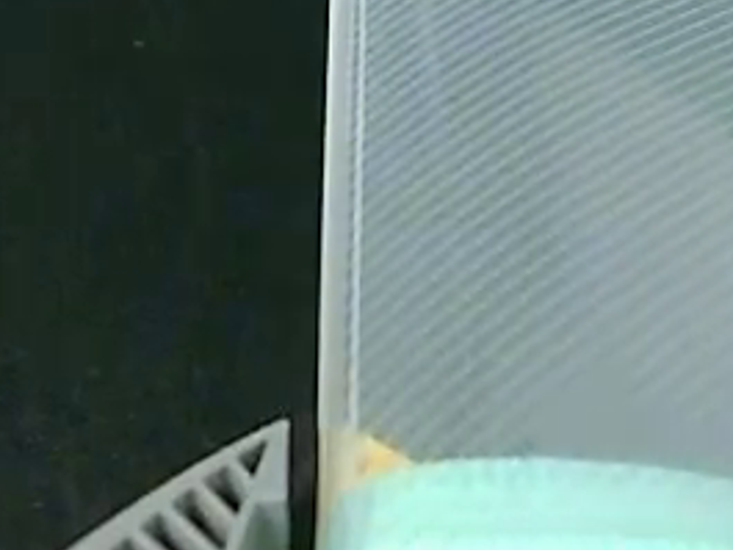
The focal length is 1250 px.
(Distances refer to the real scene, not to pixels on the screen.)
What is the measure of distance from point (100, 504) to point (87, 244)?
0.055 meters

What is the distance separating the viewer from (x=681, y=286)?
0.196 meters

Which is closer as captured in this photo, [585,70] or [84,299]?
[585,70]

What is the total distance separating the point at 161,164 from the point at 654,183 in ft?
0.332

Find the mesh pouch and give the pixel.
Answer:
[712, 164]

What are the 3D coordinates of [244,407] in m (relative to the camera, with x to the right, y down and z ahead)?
(-0.026, 0.028, 0.265)

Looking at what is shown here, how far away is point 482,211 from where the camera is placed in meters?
0.196

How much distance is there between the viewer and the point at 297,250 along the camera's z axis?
0.260 m

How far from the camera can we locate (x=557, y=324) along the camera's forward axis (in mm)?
185

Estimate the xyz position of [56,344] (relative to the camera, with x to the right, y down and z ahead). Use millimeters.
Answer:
(-64, 14, 260)

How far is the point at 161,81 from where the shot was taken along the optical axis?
0.825 ft

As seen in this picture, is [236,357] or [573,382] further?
[236,357]

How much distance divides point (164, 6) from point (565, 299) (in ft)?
0.355

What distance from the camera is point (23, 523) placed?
0.266 meters

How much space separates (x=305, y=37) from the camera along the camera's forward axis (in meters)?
0.252

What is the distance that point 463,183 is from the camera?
198 mm

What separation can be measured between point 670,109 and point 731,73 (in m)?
0.015

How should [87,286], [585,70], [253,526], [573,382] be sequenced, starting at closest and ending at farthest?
[253,526], [573,382], [585,70], [87,286]
